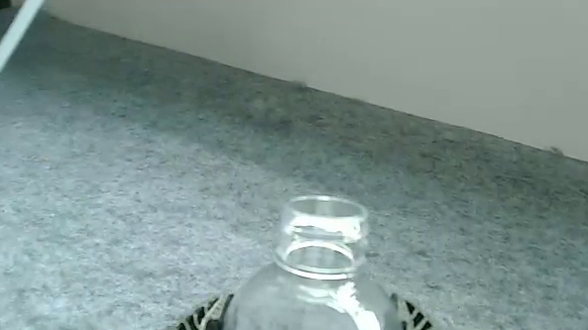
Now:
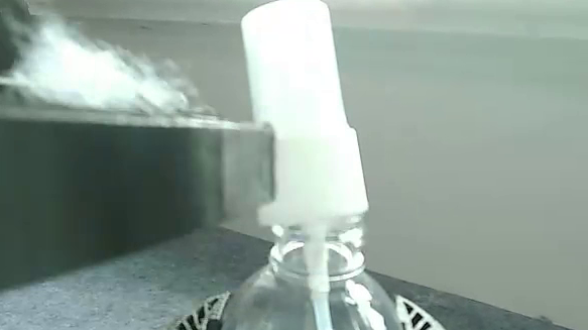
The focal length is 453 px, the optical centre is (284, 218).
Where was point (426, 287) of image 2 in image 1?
[430, 119]
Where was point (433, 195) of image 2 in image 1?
[451, 10]
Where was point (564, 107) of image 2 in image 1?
out of view
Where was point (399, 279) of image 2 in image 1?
[404, 112]
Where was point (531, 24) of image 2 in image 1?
out of view
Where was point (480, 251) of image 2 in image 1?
[497, 77]
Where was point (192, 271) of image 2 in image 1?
[177, 109]
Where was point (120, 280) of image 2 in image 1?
[99, 119]
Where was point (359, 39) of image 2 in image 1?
out of view
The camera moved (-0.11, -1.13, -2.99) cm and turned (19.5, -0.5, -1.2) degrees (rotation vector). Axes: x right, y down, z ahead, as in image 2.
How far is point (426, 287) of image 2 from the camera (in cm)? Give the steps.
In image 1: (430, 119)
Lens distortion: small
Without the rotation = (430, 119) rotated by (-19.5, 0.5, 1.2) degrees = (433, 278)
Shift in y = 278 - 287 = -9 px, too small to triangulate
Depth ≈ 46.9 cm
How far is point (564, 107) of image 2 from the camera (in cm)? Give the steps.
In image 1: out of view, so can't triangulate
Depth ≈ 37.2 cm
